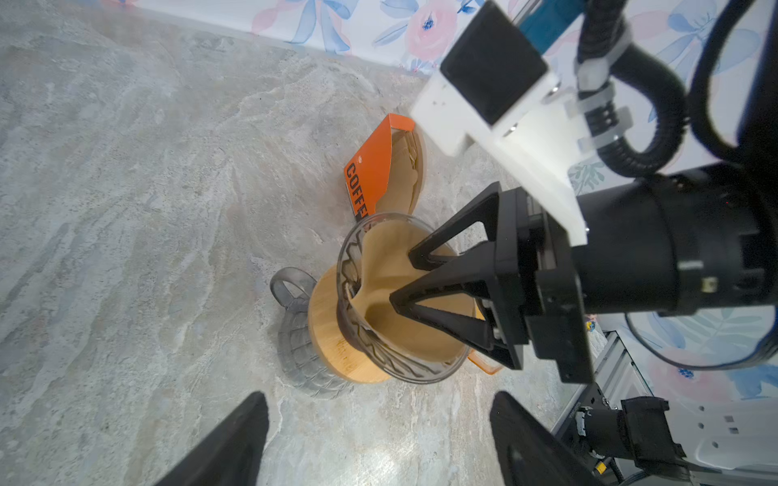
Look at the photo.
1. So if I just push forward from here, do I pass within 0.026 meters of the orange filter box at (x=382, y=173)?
Yep.
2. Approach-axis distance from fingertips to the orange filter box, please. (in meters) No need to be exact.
That'd be 0.29 meters.
